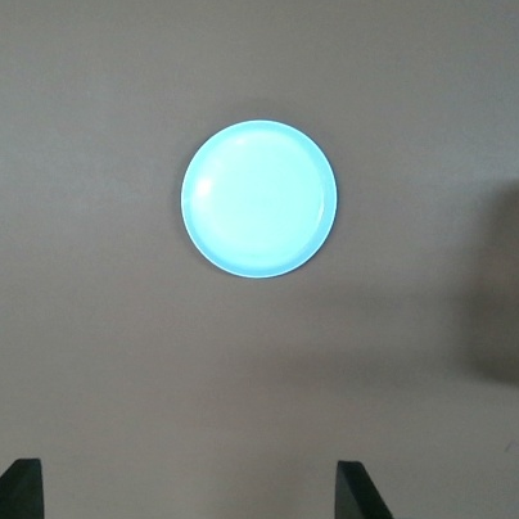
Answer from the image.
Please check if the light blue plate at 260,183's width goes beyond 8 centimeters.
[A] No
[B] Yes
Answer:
B
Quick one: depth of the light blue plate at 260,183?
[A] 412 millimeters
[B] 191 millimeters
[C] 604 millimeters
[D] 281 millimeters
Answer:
C
